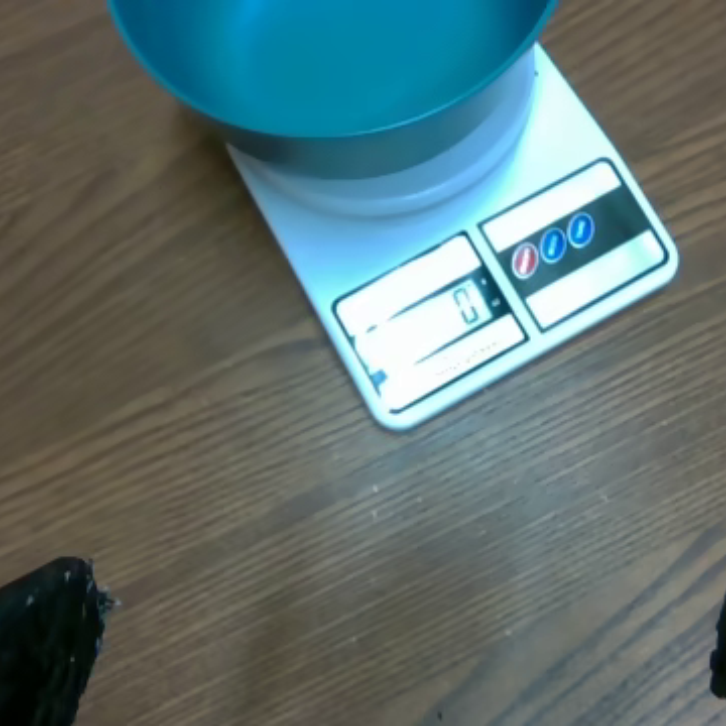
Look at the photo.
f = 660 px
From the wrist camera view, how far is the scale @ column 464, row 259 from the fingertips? ~20.5 cm
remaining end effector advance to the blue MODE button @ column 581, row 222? ~21.5 cm
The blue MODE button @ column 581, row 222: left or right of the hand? right
